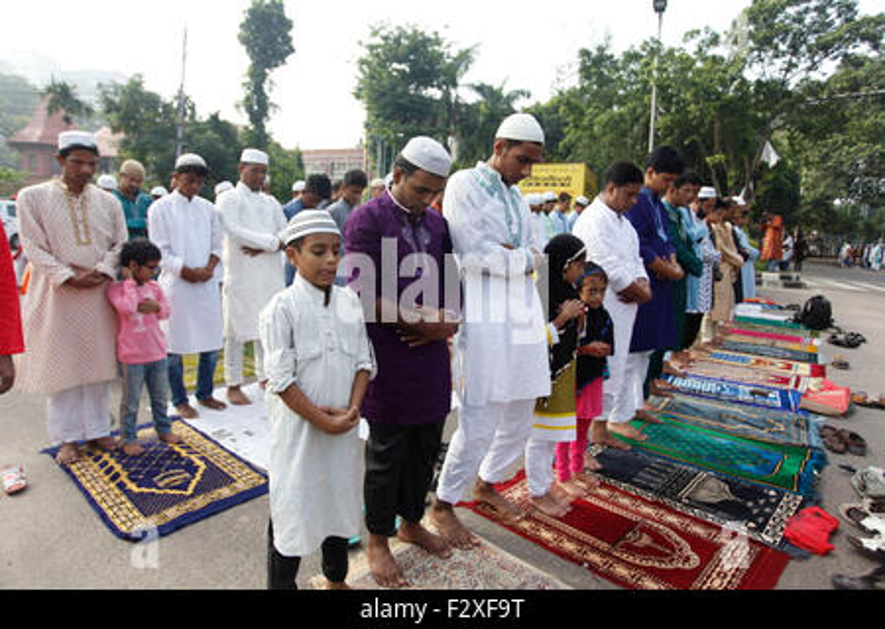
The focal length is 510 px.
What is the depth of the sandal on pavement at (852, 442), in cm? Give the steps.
Endpoints: (843, 443), (867, 443)
True span ≈ 18.1 cm
Span in pixels = 867 - 843 = 24 px
Depth = focal length × true span / span in pixels = 510 × 18.1 / 24 = 384.6 cm
